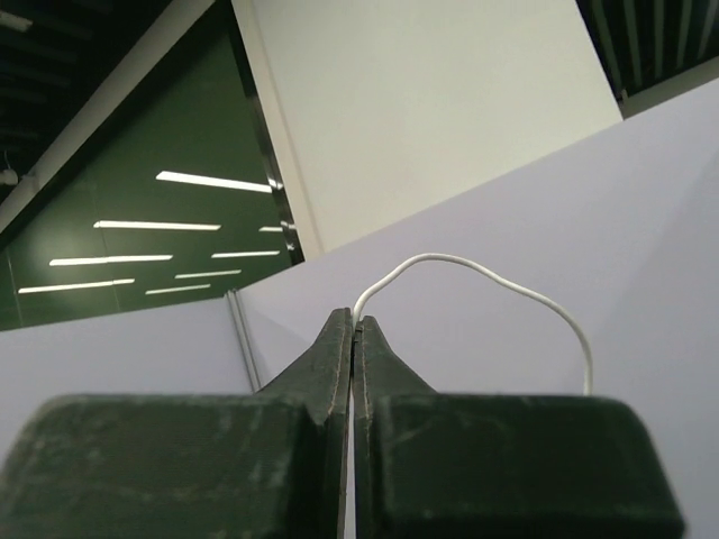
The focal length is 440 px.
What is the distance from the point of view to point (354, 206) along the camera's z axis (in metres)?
2.70

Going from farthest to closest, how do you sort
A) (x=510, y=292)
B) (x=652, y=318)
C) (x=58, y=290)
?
(x=58, y=290) → (x=510, y=292) → (x=652, y=318)

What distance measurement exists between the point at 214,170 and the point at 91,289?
1.62 m

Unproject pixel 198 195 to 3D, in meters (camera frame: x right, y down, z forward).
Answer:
(-1.246, -0.559, 3.353)

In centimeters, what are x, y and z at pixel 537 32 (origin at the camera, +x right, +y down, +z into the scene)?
(84.2, -113.3, 208.2)

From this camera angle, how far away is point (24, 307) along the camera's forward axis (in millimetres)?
3845

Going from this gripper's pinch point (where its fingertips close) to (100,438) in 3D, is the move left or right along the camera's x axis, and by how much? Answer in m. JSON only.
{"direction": "left", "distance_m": 0.017}

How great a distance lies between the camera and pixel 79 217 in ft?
13.44

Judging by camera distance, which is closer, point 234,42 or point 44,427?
point 44,427

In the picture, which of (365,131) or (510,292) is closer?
(510,292)

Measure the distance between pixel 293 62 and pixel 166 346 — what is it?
236.5cm

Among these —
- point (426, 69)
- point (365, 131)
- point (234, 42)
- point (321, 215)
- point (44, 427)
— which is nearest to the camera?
point (44, 427)

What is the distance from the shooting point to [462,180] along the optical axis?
2328 mm

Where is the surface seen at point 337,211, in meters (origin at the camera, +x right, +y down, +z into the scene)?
(-0.149, -0.361, 2.775)

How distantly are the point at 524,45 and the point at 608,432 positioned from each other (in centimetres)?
247.6

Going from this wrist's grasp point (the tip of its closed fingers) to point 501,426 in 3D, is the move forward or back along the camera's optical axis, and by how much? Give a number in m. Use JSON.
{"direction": "back", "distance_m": 0.116}

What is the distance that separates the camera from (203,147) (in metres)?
3.31

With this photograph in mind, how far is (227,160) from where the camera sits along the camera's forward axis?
319.8 centimetres

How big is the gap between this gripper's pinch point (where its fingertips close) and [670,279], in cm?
74.5

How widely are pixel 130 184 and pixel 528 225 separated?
3781 millimetres

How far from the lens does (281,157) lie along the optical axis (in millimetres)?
2977

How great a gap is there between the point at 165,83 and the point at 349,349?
13.203ft

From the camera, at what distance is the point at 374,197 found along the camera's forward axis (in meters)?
2.62

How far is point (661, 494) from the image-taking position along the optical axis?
0.03m

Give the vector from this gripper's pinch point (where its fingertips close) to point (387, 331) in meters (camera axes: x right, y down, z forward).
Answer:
(0.062, 0.125, 0.857)

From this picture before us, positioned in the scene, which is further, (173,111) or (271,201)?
(173,111)

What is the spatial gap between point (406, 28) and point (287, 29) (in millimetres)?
902
